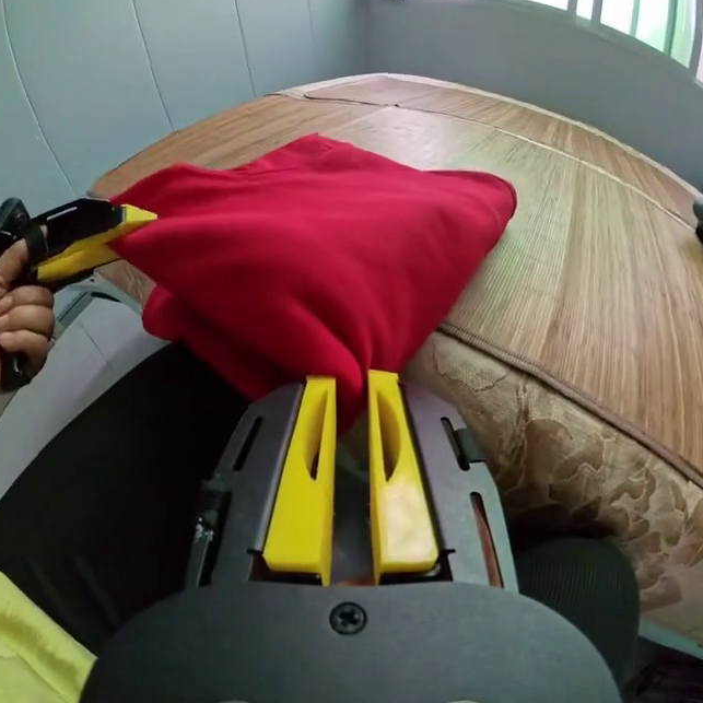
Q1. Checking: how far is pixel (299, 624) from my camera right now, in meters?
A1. Depth: 0.039 m.

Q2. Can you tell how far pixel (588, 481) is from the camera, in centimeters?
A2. It's roughly 19.9 cm from the lens.

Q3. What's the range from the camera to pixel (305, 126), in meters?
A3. Estimated at 0.658 m.

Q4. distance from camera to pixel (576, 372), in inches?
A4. Estimated at 9.6 in.

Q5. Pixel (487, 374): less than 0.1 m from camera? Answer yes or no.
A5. no

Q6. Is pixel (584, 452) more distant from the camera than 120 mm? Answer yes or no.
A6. yes

